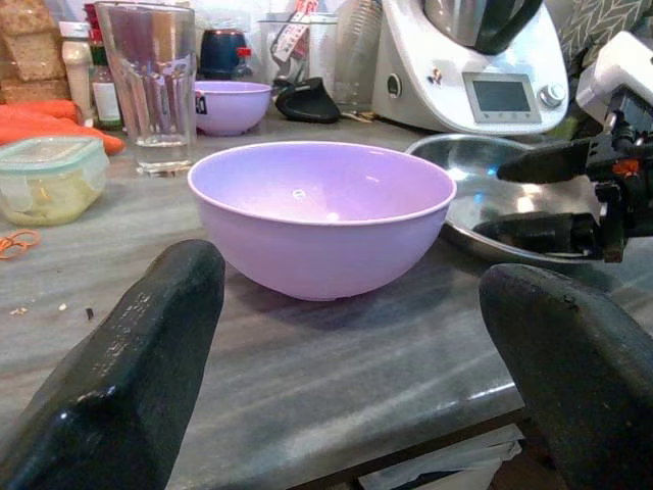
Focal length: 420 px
What's the range from the camera to point (587, 361), in meters? Just the number. 0.067
How far does point (450, 379) sit from point (526, 115), in meters? Just the number. 0.566
Is it the case that point (445, 126) is closer to the camera than point (53, 281)? True or false? false
Is point (406, 219) less than 0.3 metres away from where the picture was taken? True or false? true
Depth reading at point (404, 363), in meters? Just the number. 0.184
Does the camera see point (450, 379) from a shorter distance than point (526, 115)? True or false? true
How far off is point (53, 281) from point (587, 361), in meters? Just the number. 0.258
